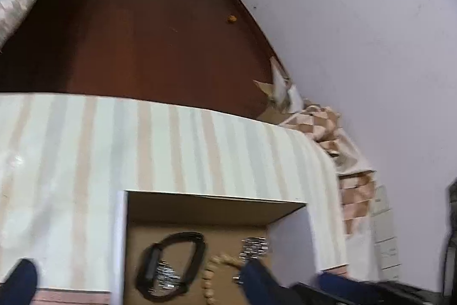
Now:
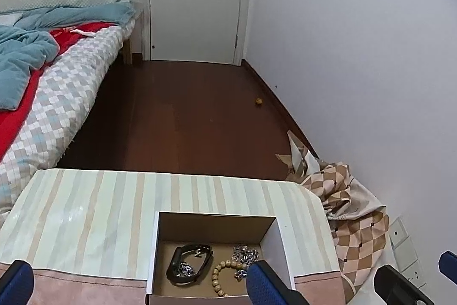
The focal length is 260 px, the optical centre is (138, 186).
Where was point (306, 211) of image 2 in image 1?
[319, 178]
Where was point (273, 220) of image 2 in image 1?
[299, 207]
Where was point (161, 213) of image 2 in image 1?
[129, 193]
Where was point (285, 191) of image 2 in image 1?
[296, 148]
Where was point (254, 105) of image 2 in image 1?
[225, 23]
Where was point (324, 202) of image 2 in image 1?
hidden
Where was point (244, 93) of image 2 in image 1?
[216, 8]
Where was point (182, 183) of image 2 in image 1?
[156, 119]
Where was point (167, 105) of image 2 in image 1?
[126, 10]
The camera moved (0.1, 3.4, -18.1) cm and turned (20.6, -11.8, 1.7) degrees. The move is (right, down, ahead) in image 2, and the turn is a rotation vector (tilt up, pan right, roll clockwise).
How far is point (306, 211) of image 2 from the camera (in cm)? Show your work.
Match in image 1: (319, 178)
Lens distortion: too large to triangulate
Depth by eye ~ 41.7 cm
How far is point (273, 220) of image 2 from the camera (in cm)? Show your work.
Match in image 1: (299, 207)
Lens distortion: too large to triangulate
Depth by eye ~ 34.1 cm
